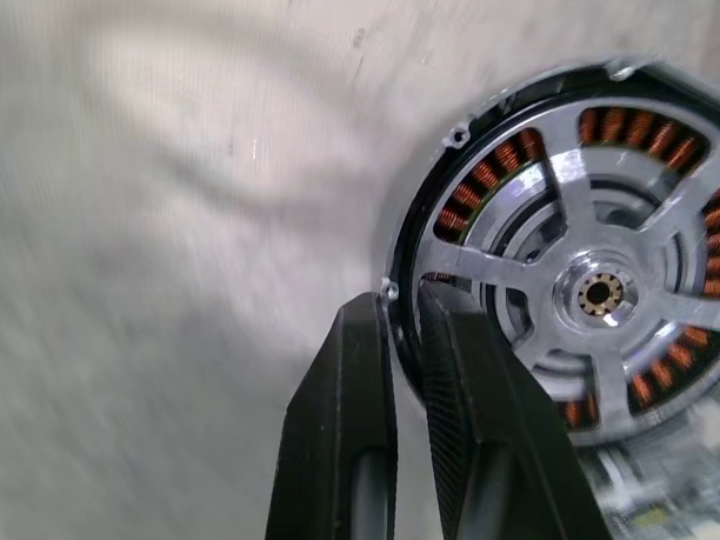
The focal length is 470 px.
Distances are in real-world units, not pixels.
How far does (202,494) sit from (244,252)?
70 millimetres

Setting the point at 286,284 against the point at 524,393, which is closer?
the point at 524,393

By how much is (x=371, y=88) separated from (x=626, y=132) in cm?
6.5

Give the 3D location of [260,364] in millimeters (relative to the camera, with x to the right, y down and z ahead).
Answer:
(-26, 25, 123)

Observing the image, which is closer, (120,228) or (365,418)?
(365,418)

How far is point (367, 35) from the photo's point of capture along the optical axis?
112 millimetres

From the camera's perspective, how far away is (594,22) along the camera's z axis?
0.397ft

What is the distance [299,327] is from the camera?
4.87 inches

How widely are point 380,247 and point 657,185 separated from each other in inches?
2.87

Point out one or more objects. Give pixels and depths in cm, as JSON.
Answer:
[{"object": "spoked rotor", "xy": [600, 295], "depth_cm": 11.9}]

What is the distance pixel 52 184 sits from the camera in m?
0.10

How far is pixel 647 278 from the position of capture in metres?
0.12

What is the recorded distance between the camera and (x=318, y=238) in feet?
0.39

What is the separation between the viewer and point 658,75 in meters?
0.12

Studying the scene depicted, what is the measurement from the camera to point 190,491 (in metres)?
0.13

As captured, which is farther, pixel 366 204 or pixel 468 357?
pixel 366 204

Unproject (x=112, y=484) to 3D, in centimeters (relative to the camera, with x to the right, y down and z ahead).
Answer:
(-6.6, 5.7, 12.2)

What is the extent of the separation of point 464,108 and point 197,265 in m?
0.08
